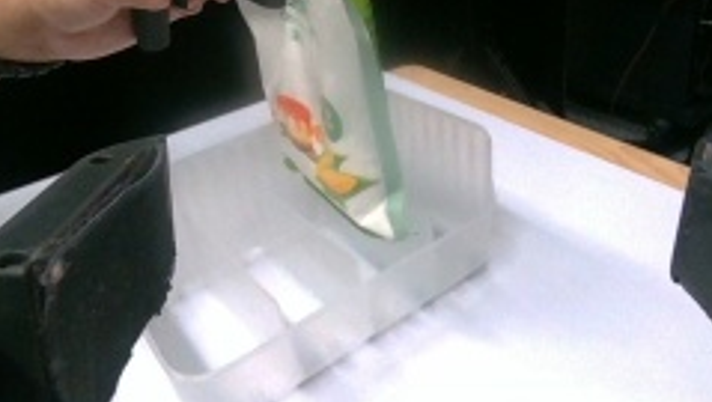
When the point at (609,43) and the point at (290,19) are compared by distance to the camera, the closer is the point at (290,19).
In camera coordinates, the point at (123,4) has a depth of 40 cm.
The point at (615,43) sits 161 cm from the camera.
From the camera's viewpoint, the farther of the point at (621,117) and the point at (647,218) is the point at (621,117).
From the lens, the point at (329,284) is about 43 cm away.
The segment joining the point at (609,43) and the point at (329,284) has a length of 143 cm.
